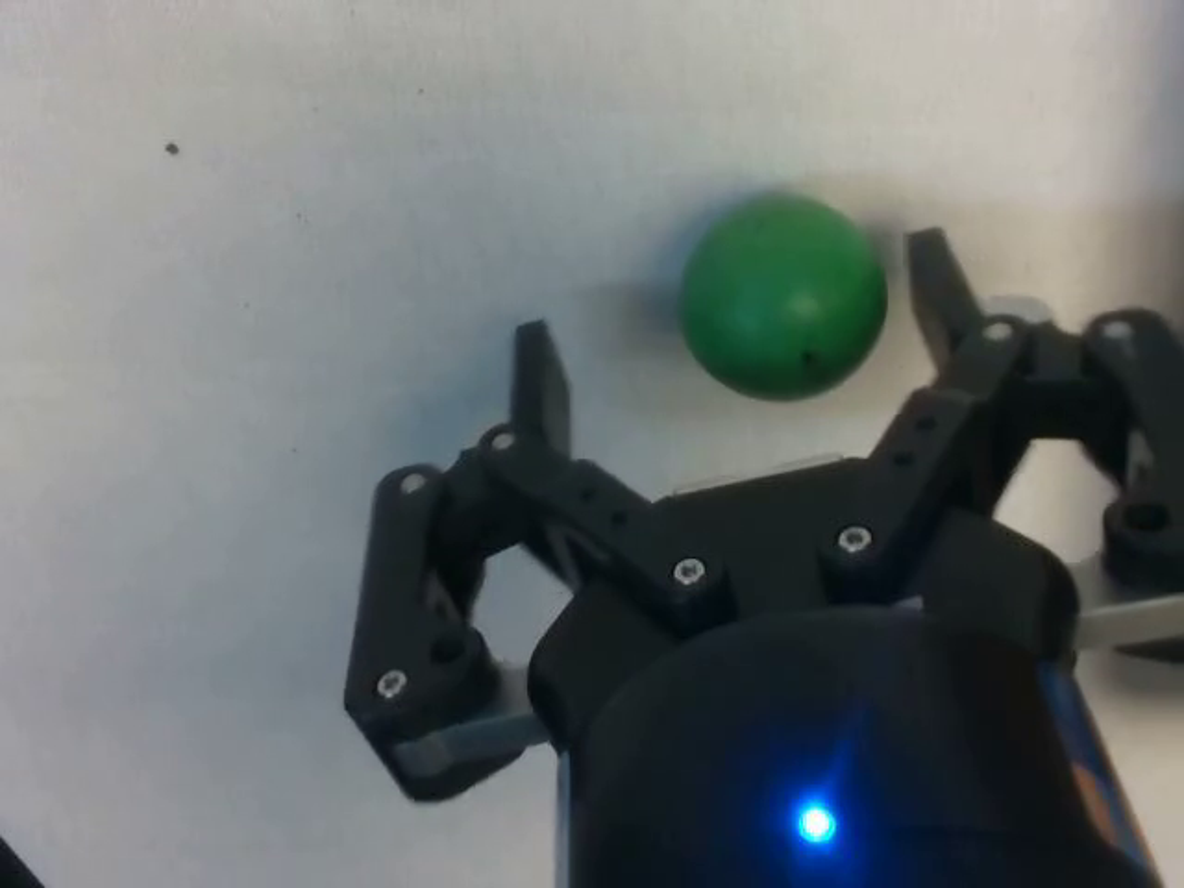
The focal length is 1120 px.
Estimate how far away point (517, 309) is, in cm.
27.2
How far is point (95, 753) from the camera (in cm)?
40.1
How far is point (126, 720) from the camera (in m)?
0.387
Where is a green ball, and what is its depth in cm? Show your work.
Position in the image: (781, 296)
Opposite edges: (726, 383), (840, 212)
Span in pixels = √((840 - 726)² + (383 - 212)²) = 206 px
Actual span ≈ 4.2 cm
Distance from the camera = focal length × actual span / span in pixels = 1120 × 4.2 / 206 = 22.8 cm
